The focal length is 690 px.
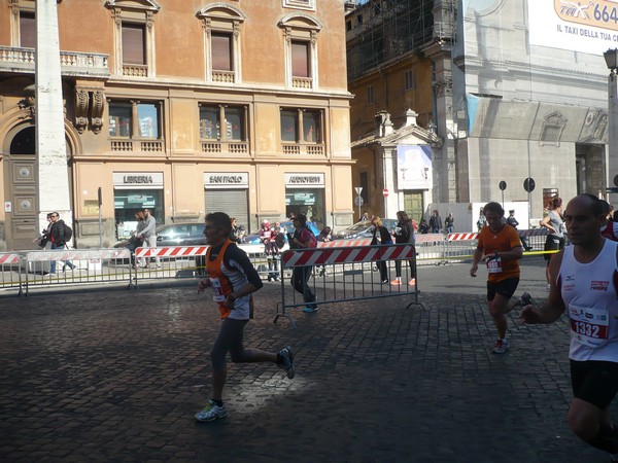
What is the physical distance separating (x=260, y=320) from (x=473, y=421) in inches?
248

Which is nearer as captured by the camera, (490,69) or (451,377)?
(451,377)

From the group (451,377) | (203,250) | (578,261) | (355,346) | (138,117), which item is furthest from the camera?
(138,117)

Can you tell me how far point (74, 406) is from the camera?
244 inches

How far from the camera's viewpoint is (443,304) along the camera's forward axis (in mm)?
12766

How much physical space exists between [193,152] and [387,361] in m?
26.3

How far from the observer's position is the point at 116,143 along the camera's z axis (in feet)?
103

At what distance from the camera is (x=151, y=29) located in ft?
105

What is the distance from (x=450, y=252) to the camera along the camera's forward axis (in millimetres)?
23953

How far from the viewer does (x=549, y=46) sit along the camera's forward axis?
42188mm

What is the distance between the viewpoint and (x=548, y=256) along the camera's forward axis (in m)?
16.1

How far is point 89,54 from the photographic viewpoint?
2934 centimetres

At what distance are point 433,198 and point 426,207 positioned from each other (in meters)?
0.69

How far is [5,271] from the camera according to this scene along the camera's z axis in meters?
16.6

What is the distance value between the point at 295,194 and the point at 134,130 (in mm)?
8750

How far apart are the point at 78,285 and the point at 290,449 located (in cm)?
1435

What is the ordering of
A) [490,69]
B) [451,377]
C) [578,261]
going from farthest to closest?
[490,69]
[451,377]
[578,261]

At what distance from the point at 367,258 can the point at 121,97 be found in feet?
72.4

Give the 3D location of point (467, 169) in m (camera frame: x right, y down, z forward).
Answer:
(9.35, -3.68, 40.50)

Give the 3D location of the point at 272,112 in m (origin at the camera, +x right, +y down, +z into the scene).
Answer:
(-1.85, -6.03, 34.72)

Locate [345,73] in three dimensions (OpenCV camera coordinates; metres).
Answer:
(1.98, -8.56, 37.09)

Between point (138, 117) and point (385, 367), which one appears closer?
point (385, 367)

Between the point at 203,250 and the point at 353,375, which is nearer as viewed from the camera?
the point at 353,375
